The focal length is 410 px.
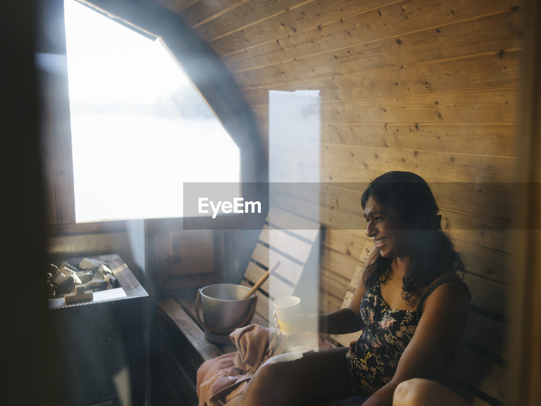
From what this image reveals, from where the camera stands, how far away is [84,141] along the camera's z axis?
74.5 inches

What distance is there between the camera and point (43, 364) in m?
0.27

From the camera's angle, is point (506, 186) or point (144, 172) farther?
point (144, 172)

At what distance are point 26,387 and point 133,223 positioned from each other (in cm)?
189

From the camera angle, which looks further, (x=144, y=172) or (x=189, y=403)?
(x=144, y=172)

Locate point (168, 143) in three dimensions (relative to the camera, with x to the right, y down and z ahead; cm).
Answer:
(-52, -30, 210)

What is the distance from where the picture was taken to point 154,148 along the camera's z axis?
2.06 m

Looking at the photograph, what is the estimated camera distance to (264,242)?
2.23 metres

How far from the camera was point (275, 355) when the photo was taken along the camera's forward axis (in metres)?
1.21

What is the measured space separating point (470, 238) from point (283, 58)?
3.24 ft

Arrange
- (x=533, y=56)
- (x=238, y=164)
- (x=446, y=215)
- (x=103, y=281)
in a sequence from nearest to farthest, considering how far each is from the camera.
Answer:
(x=533, y=56)
(x=446, y=215)
(x=103, y=281)
(x=238, y=164)

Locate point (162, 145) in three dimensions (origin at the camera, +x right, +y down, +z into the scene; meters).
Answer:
(-0.55, -0.29, 2.08)

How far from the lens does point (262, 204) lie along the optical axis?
2306 mm

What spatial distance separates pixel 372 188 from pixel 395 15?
0.48m

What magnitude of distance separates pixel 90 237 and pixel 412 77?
5.35 feet

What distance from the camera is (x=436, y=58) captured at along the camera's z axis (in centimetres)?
106

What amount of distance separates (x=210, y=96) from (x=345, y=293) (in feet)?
4.00

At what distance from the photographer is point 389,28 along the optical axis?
3.73ft

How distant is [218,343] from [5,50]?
1617 millimetres

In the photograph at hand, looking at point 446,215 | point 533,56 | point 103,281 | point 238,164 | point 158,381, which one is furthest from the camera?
point 238,164

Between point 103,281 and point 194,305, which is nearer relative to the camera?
point 103,281

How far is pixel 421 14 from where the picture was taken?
103 centimetres

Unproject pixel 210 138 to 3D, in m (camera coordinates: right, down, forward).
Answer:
(-0.32, -0.35, 2.20)
